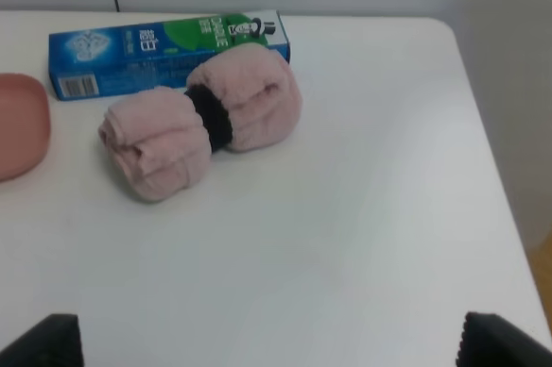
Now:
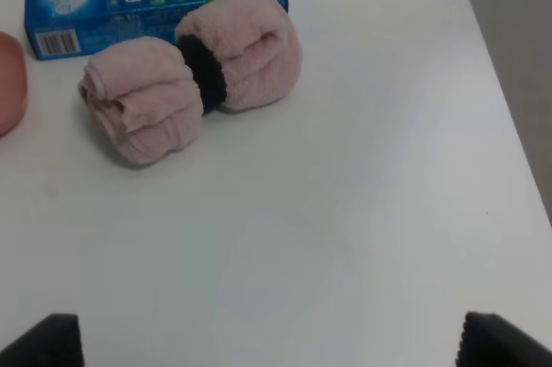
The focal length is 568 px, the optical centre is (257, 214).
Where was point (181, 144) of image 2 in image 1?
[191, 182]
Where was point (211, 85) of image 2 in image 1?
[218, 128]
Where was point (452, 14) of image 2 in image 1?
[441, 61]
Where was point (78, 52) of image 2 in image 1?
[97, 94]
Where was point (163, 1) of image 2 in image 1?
[176, 50]
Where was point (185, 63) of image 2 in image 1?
[196, 111]
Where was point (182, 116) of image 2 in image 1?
[193, 159]
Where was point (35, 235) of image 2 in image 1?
[58, 266]
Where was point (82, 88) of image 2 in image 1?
[102, 131]
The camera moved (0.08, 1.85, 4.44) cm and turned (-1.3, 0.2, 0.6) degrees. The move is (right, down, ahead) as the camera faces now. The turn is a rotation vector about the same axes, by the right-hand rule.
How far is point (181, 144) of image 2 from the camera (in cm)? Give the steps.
Same point in image 1: (191, 182)
Lens distortion: small
With the camera's turn undone = (191, 182) rotated by (1.3, -0.2, -0.6) degrees = (188, 170)
Disparity in y = 170 - 144 = 26 px
Pixels from centre = 170 - 214 = -44 px
Depth = (focal length * move down - pixels from centre * move ahead) / disparity = (568 * 1.85 - (-44) * 4.44) / 26 = (1050.8 - (-195.36)) / 26 = 1246.16 / 26 = 47.9 cm
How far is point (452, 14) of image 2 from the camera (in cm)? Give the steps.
Same point in image 1: (441, 61)
Lens distortion: small
With the camera's turn undone = (441, 61) rotated by (1.3, -0.2, -0.6) degrees = (438, 45)
Disparity in y = 45 - 14 = 31 px
Pixels from centre = 45 - 214 = -169 px
Depth = (focal length * move down - pixels from centre * move ahead) / disparity = (568 * 1.85 - (-169) * 4.44) / 31 = (1050.8 - (-750.36)) / 31 = 1801.16 / 31 = 58.1 cm
